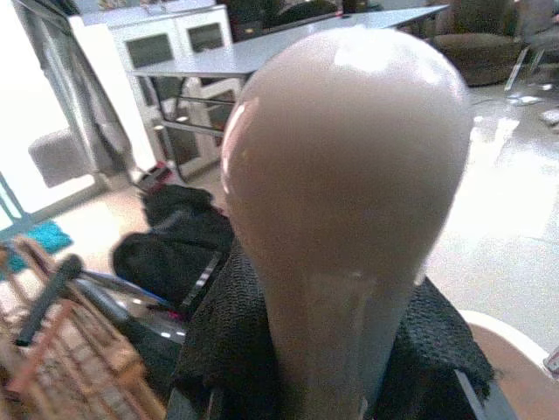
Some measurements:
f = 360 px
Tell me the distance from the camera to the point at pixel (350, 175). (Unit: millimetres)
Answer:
Depth: 56 millimeters.
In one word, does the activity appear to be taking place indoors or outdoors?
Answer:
Indoors
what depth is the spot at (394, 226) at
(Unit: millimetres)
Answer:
About 60 millimeters from the camera.
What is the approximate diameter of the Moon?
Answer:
About 3,474 kilometres
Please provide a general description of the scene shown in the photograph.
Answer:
A smooth, pale, bulb-shaped object fills the centre of the foreground in a brightly lit room with a shiny floor. Behind it are a long table, a white cabinet, a curtain and some dark items, while a wooden slatted object appears at the lower left.
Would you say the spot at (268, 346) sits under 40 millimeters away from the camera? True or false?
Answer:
False.
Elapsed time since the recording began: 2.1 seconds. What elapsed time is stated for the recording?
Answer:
2.1 seconds
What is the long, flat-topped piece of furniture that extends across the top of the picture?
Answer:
It is a table.
